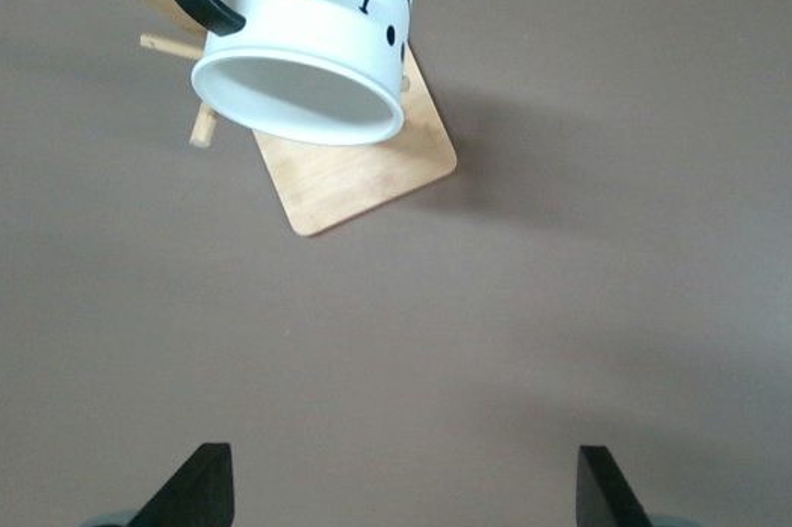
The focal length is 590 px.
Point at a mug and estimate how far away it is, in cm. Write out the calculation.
Location: (307, 23)
Edges: (191, 15), (408, 15)
Size in pixels = 408 - 191 = 217 px
True size: about 9.0 cm
Depth = focal length * true size / size in pixels = 590 * 9.0 / 217 = 24.5 cm
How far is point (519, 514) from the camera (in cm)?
50.8
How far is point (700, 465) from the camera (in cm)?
49.0
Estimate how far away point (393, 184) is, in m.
0.516
